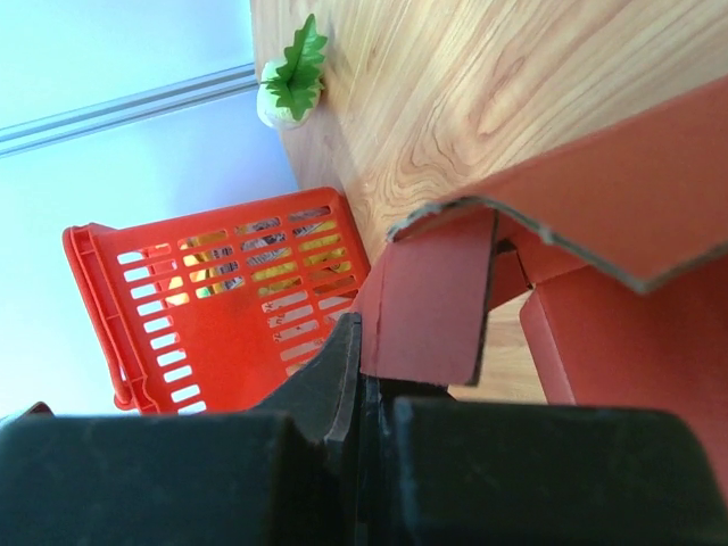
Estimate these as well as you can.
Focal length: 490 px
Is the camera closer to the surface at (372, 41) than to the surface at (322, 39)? Yep
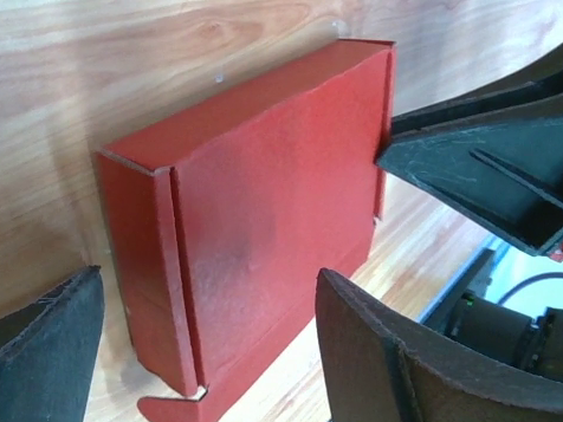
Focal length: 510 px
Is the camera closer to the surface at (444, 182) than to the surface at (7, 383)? Nope
